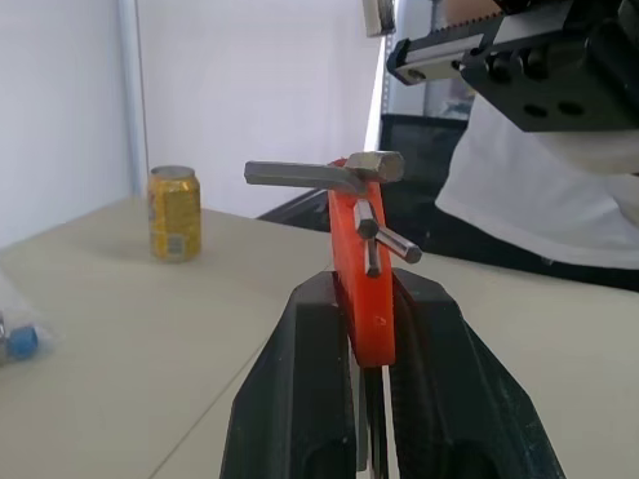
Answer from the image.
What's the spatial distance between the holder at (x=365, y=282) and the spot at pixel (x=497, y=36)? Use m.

I get 0.070 meters.

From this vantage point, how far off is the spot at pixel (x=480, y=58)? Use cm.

Around 11.4 centimeters.

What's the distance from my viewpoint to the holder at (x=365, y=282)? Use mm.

Around 78 millimeters.

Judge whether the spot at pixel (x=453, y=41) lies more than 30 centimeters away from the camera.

No.

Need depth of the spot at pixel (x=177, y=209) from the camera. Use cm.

It's about 61.0 centimeters away.

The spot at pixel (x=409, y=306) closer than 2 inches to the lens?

No.

